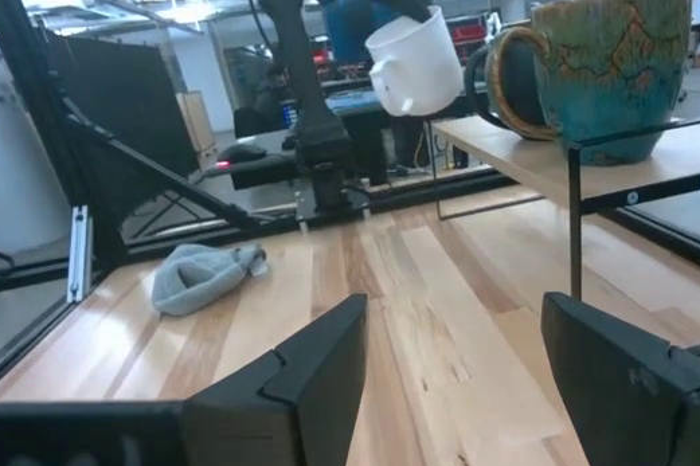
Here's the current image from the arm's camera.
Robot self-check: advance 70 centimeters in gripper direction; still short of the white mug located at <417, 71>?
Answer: no
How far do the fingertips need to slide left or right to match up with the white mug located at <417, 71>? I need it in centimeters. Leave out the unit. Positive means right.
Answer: -0.8
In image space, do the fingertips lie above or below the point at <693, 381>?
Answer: above
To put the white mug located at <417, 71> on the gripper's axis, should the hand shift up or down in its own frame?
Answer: up
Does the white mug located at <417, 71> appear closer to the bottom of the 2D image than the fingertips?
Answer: no
